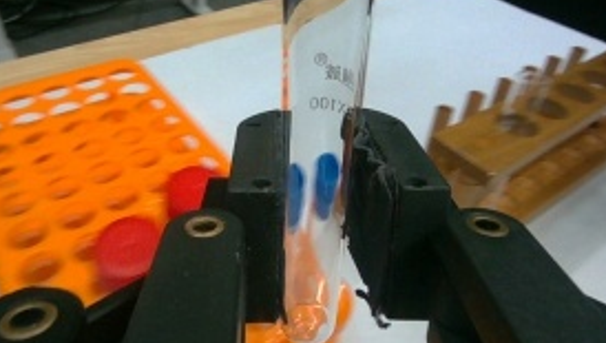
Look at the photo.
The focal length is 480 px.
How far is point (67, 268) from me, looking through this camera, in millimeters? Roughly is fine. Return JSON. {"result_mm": 204}
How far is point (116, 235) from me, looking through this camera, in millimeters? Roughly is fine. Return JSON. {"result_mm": 207}
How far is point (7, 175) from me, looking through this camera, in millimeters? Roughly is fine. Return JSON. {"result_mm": 243}
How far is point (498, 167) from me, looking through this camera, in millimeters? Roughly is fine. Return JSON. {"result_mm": 226}
